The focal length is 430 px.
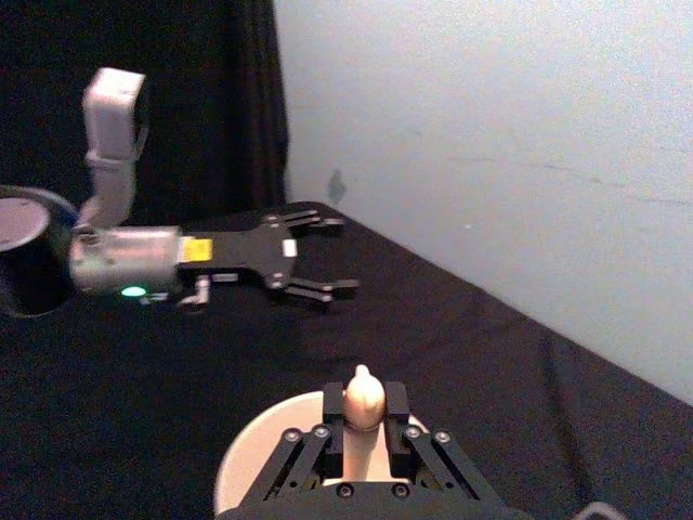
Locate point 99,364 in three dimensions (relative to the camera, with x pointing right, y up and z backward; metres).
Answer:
(-0.246, -0.104, -0.424)

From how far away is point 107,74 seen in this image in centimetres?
24.6

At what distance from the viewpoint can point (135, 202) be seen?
877 millimetres

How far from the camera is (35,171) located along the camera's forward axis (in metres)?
0.771

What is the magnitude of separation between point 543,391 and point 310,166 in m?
0.655

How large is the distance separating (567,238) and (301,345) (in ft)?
1.000

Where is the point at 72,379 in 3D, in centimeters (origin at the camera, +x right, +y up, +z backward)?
(-25.9, -11.4, -40.2)

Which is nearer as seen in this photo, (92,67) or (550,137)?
(550,137)

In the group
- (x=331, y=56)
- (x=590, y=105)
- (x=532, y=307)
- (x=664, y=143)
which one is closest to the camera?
(x=664, y=143)

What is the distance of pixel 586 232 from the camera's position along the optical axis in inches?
16.90

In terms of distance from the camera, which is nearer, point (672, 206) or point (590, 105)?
point (672, 206)

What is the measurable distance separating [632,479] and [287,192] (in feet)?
2.834

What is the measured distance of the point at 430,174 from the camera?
1.972 feet

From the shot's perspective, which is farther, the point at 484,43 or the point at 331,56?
the point at 331,56

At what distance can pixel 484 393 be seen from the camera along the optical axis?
0.393m

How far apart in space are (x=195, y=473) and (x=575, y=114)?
1.510 feet

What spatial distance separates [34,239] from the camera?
30.8 centimetres

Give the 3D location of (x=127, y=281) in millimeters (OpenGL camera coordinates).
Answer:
(-169, -16, -331)

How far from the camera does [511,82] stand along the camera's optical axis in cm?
45.9

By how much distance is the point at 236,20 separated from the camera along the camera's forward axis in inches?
33.07

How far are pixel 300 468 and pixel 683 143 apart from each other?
1.303ft

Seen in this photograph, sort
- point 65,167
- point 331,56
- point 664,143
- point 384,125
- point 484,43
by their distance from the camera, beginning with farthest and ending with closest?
point 65,167
point 331,56
point 384,125
point 484,43
point 664,143

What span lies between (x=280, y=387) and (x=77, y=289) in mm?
192
